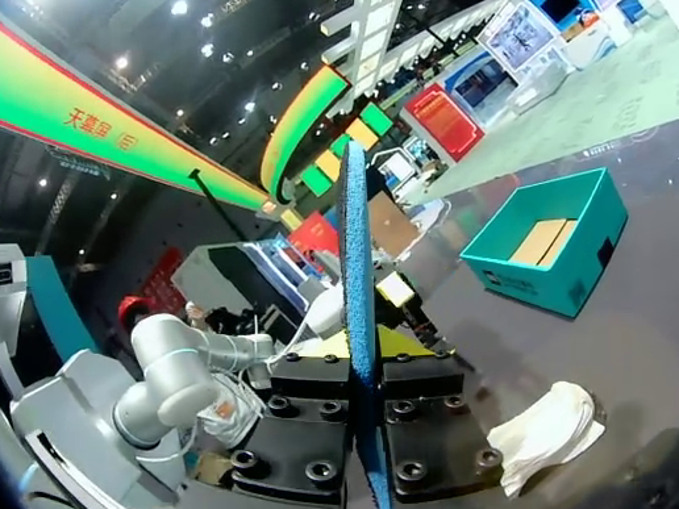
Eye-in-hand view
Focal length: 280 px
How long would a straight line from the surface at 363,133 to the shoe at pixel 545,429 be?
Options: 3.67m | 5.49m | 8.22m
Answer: 8.22m
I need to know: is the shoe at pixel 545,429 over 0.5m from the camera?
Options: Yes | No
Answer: No
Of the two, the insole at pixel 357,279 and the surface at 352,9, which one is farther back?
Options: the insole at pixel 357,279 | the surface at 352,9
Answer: the surface at 352,9
